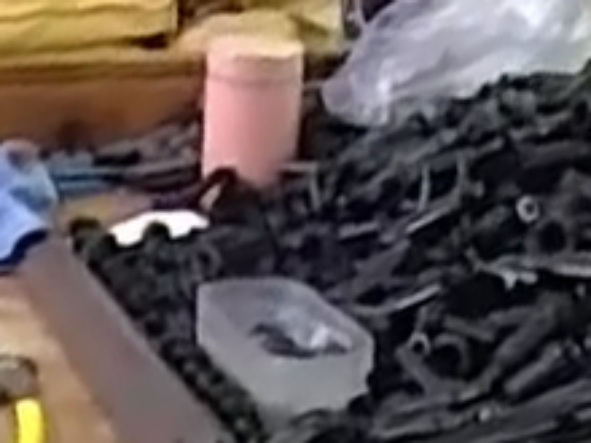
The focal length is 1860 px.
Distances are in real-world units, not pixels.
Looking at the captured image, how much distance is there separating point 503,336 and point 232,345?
0.477ft

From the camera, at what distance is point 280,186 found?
1.179 metres

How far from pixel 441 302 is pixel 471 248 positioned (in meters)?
0.056

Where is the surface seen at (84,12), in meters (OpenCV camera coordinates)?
(-0.252, -0.251, 2.269)

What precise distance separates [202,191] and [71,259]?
0.619 ft

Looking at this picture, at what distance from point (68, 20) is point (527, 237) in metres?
1.379

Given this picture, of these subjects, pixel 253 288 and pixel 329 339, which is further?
pixel 253 288

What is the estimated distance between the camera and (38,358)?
0.959m

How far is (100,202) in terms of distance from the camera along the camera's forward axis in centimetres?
121.7

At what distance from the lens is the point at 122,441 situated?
890 mm

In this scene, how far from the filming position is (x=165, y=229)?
1141mm

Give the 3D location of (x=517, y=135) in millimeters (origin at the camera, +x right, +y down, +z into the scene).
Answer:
(129, -50, 1078)

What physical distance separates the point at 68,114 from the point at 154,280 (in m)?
0.231

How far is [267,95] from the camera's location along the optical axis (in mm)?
1224

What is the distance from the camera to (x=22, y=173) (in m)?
1.195

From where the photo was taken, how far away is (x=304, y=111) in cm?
125.2

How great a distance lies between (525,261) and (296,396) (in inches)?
5.54

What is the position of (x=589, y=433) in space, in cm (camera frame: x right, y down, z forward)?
(10.3, 7.4, 64.5)

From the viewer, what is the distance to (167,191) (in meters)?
1.261
